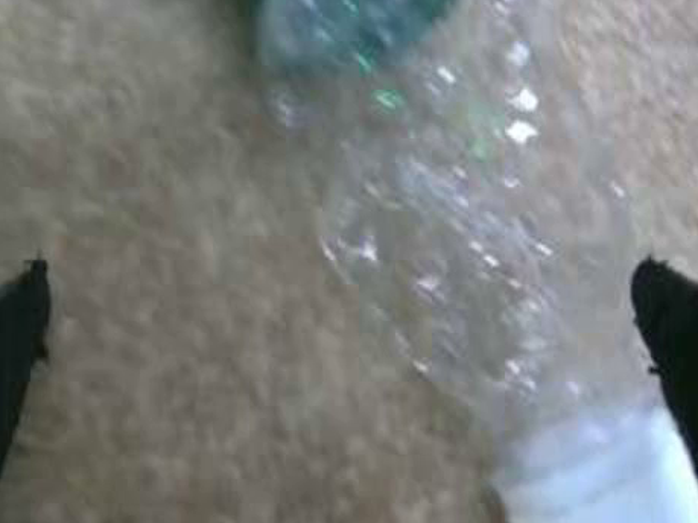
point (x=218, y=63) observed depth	16 cm
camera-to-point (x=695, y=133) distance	25 cm
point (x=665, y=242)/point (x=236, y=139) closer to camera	Point (x=236, y=139)
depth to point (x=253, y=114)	16 cm
